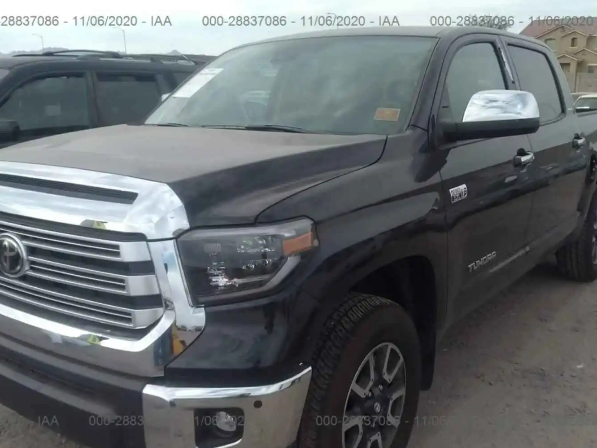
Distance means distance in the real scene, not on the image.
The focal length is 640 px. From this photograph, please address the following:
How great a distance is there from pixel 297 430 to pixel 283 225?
0.71 meters

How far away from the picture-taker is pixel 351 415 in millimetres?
2431

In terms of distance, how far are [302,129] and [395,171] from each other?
0.56m

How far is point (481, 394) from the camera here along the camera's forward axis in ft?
11.8

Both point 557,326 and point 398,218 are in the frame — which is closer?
point 398,218

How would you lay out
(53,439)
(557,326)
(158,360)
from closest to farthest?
(158,360) → (53,439) → (557,326)

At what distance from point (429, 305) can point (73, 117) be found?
12.5ft

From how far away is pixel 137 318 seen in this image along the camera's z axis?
203 centimetres

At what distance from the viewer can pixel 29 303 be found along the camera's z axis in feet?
7.57

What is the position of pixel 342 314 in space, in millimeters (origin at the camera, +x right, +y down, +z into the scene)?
(163, 334, 2328)

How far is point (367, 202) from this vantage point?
2449mm

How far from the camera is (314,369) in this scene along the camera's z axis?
2214 millimetres

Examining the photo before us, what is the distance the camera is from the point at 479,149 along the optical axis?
3.27m

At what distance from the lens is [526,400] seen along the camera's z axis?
354 centimetres

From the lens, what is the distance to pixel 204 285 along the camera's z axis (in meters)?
2.00

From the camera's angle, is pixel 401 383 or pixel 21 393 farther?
pixel 401 383

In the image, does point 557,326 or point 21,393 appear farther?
point 557,326

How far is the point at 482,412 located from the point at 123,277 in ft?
7.37

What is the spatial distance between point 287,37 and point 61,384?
2440mm

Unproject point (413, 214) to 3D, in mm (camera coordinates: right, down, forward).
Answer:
(481, -39, 2659)

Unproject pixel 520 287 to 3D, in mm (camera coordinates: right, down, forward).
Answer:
(1930, 549, 5508)

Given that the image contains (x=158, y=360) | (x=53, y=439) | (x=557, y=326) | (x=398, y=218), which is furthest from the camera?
(x=557, y=326)

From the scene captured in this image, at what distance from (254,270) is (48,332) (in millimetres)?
779
